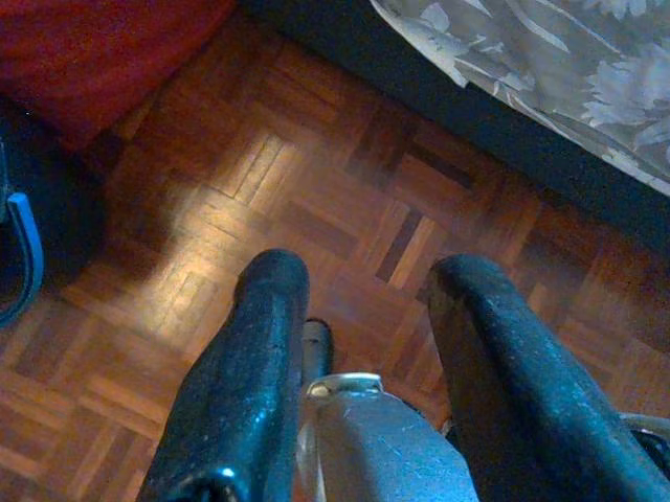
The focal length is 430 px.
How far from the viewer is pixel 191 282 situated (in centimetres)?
62.1

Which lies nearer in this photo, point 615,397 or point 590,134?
point 590,134

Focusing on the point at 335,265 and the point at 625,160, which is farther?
the point at 335,265

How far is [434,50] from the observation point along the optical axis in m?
0.44

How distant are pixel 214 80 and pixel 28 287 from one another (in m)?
0.38

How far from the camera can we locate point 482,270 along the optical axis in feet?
0.28

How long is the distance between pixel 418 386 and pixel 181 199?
0.46 meters

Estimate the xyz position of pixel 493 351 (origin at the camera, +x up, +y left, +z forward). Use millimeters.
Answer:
(-16, -25, 66)

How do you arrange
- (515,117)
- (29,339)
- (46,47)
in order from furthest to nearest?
1. (29,339)
2. (515,117)
3. (46,47)

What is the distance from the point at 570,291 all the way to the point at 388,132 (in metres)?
0.39

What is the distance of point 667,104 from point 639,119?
30mm

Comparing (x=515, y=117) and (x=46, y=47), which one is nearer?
(x=46, y=47)

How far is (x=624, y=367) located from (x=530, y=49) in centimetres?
55.8

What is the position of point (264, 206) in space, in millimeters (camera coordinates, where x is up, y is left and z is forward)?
(67, 106, 630)

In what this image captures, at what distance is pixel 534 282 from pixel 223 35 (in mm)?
605

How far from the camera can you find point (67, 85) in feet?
1.46

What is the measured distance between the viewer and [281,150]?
0.63m

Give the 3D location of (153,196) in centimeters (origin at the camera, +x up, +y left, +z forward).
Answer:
(8.1, 26.4, 61.2)

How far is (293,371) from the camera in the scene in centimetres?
6.5

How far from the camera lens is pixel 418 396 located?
2.138 feet

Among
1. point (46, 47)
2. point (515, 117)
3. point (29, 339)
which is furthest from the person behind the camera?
point (29, 339)

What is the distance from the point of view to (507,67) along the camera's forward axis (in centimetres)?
41.8

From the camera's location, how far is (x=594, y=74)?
37.9 centimetres
